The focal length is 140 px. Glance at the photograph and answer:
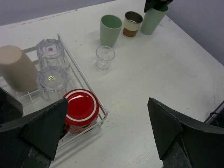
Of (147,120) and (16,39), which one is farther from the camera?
(16,39)

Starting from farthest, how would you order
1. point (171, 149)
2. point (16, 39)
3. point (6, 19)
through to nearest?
point (6, 19)
point (16, 39)
point (171, 149)

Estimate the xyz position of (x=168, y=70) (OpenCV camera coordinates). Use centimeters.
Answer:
(22.2, -6.1, 55.6)

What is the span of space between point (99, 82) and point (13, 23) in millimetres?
403

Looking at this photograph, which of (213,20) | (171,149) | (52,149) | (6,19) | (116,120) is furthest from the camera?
(213,20)

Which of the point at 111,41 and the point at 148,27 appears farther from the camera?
the point at 148,27

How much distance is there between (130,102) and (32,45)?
15.62 inches

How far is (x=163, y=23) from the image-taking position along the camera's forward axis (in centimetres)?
71.1

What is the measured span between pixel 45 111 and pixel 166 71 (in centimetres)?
52.3

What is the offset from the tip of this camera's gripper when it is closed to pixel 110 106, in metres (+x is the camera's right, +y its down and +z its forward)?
(-0.005, 0.042, 0.283)

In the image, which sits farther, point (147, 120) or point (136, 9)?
point (136, 9)

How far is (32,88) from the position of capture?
35.6 cm

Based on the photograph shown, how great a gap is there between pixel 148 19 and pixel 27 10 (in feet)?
1.622

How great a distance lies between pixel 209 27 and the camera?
660mm

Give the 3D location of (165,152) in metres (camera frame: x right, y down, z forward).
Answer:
(0.036, 0.048, 0.096)

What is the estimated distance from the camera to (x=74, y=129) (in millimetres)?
297

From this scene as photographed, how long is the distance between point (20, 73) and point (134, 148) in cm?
34.6

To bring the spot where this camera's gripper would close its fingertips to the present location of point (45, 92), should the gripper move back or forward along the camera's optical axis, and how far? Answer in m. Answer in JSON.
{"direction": "forward", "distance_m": 0.144}

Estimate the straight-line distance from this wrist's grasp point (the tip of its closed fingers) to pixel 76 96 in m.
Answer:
0.159

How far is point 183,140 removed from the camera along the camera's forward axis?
0.226ft

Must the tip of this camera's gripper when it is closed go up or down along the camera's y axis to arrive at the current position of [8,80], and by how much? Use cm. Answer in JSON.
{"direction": "up", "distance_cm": 3.5}

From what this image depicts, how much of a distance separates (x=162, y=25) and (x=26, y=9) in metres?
0.623

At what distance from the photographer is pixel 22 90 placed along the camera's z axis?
1.137 ft

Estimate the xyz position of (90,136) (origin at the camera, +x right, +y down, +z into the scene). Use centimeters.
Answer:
(-6.6, 14.3, 37.8)

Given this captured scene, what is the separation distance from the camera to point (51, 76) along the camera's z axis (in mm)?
297

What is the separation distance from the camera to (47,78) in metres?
0.293

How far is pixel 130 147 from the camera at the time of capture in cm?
38.4
